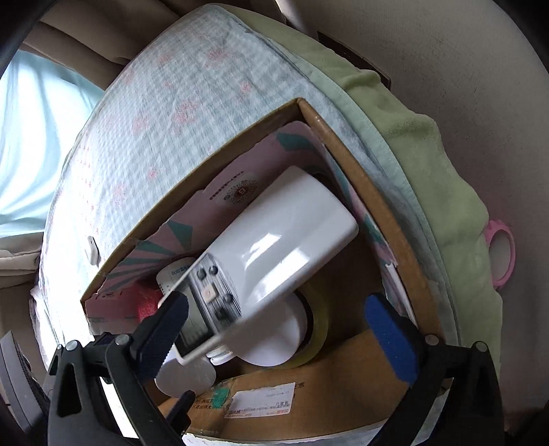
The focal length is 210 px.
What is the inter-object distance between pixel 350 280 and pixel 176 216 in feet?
0.46

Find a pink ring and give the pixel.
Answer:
[501,254]

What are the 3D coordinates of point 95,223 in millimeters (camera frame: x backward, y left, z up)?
(-305, 358, 22)

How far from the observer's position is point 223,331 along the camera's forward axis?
12.0 cm

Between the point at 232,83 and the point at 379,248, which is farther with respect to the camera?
the point at 232,83

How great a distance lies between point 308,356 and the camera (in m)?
0.14

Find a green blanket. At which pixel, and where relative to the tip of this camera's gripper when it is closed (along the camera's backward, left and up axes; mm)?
[429,165], offset (-25, -147, 103)

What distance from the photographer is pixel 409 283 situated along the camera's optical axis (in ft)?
0.24

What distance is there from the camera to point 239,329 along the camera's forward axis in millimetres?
120

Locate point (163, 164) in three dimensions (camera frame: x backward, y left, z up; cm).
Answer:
(-23.7, 14.6, 9.1)

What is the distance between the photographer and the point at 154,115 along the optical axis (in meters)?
0.25

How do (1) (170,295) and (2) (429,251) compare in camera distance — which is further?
(2) (429,251)

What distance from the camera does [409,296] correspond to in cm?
7.5

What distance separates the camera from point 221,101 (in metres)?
0.21

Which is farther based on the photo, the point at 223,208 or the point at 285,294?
the point at 223,208

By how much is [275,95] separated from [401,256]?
0.20 m

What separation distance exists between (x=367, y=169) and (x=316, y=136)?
0.08m

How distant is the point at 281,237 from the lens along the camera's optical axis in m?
0.12

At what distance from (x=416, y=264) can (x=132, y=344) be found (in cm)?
11.5
